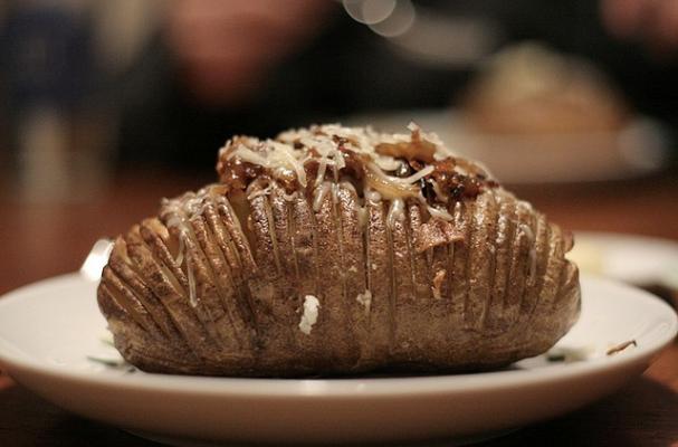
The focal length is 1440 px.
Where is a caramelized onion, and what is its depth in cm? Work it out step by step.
Pixel: (389, 186)
Edge pixels: (365, 176), (417, 196)
Size in the image = √((417 - 365)² + (196 - 176)²) = 56 px
True size ≈ 1.4 cm
Distance from the camera = focal length × true size / size in the image = 1440 × 1.4 / 56 = 36.0 cm
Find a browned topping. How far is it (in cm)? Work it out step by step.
Pixel: (353, 163)
Edge pixels: (221, 154), (496, 183)
Size in the image = √((496 - 221)² + (183 - 154)²) = 277 px
True size ≈ 7.2 cm
Distance from the camera = focal length × true size / size in the image = 1440 × 7.2 / 277 = 37.4 cm
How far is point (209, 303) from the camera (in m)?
0.356
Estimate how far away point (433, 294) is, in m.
0.359
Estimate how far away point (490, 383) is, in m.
0.312
